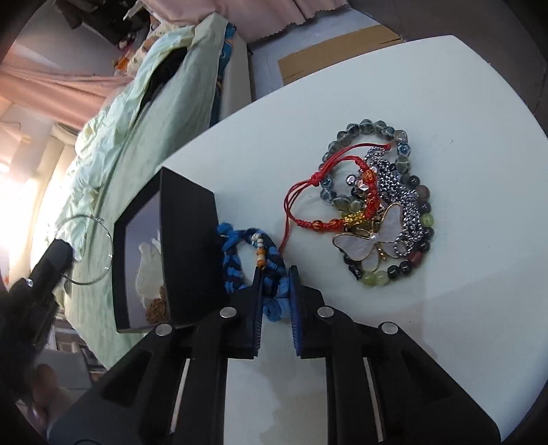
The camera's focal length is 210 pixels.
Looking at this photo, is the point at (330, 299) or the point at (247, 299) farther from where the picture was taken?
(A) the point at (247, 299)
(B) the point at (330, 299)
-> B
How far is the point at (335, 110) from where the picture was taken?
(A) 0.150 m
(B) 0.223 m
(C) 0.101 m
-> A
Assess if the point at (126, 209) is at a larger distance from the camera than the point at (308, 376).
(A) No
(B) Yes
-> B
distance from camera to the point at (160, 333)?
(A) 0.025 m
(B) 0.097 m
(C) 0.062 m
(D) 0.039 m
-> C
If I'm looking through this camera, how far away is the point at (133, 166)?
(A) 0.386 m
(B) 0.205 m
-> A
